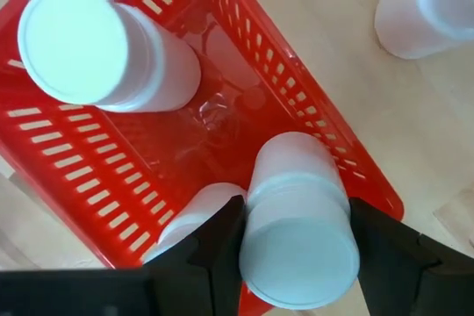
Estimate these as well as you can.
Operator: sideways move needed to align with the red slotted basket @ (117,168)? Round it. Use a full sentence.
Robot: Measured sideways from the fingers, the position of the red slotted basket @ (117,168) is 9 centimeters left.
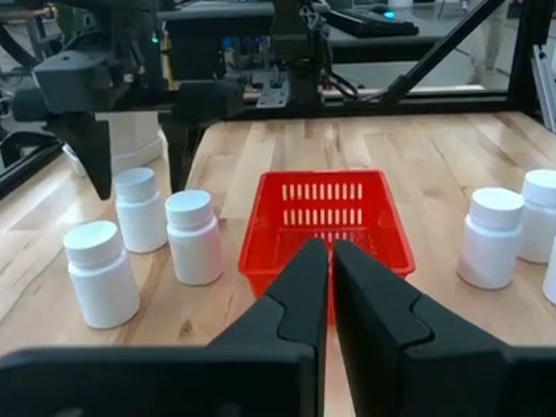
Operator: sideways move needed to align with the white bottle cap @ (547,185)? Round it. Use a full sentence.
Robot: Measured sideways from the fingers, the position of the white bottle cap @ (547,185) is 16 centimeters right.
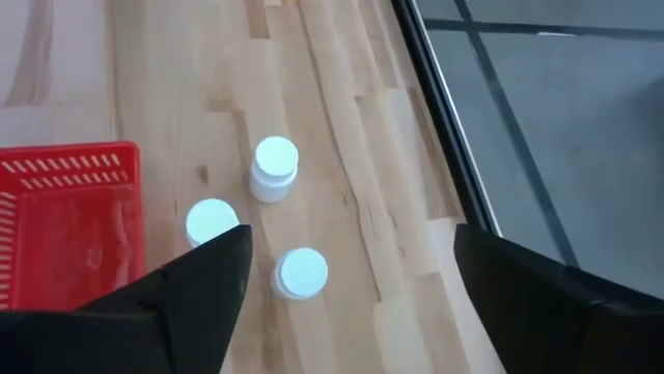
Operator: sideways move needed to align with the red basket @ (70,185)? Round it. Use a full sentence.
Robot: Measured sideways from the fingers, the position of the red basket @ (70,185) is 24 centimeters left.
